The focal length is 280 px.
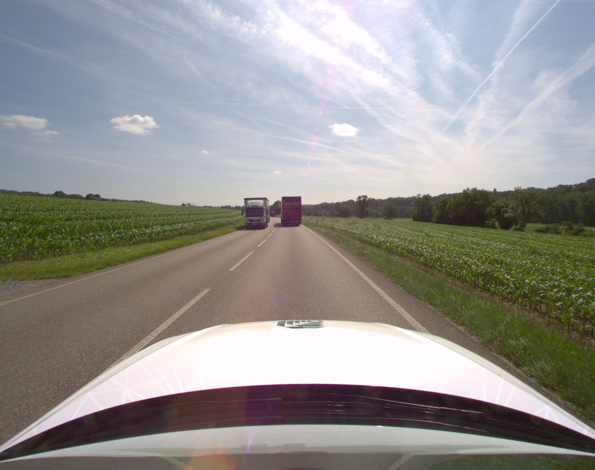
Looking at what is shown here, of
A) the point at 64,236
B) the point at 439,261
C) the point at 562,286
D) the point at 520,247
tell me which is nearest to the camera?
the point at 562,286

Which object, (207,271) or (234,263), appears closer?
(207,271)

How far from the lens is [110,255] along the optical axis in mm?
10630

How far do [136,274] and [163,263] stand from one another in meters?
1.76

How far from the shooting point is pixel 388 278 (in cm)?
669

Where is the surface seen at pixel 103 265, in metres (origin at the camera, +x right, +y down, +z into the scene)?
(-6.19, 0.95, 9.05)

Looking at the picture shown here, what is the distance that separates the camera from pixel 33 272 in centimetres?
794

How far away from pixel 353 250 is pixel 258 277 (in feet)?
18.0

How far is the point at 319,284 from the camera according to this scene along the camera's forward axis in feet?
20.4

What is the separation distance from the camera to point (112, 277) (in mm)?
7424

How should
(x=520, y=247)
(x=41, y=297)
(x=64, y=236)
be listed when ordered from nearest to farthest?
(x=41, y=297), (x=64, y=236), (x=520, y=247)

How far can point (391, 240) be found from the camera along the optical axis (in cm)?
1780

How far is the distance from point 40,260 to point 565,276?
1850 centimetres

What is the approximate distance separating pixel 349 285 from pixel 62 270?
316 inches

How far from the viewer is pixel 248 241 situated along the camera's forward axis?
17.0m

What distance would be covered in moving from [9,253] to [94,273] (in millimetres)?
4630

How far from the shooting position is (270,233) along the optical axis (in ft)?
77.2

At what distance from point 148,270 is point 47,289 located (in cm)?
227

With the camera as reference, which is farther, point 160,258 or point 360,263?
point 160,258

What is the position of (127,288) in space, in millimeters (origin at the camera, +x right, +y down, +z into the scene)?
(-3708, 1128, 6226)

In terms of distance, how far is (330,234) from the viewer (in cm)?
1897

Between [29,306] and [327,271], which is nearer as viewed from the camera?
[29,306]

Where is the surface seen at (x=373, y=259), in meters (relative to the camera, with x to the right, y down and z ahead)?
(2.39, 0.75, 9.02)
